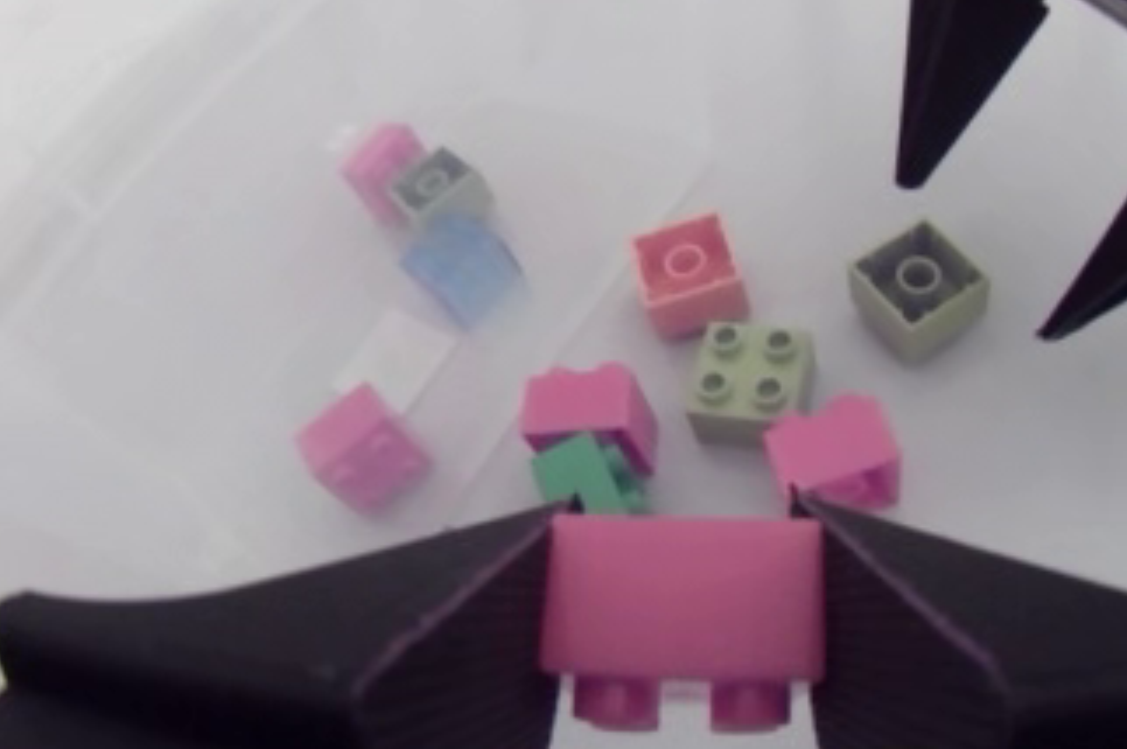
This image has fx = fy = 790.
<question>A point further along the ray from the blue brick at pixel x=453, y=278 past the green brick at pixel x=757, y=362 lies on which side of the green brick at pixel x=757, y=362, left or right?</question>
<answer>right</answer>
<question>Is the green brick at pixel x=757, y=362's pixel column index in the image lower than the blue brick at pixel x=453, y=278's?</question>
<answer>no</answer>
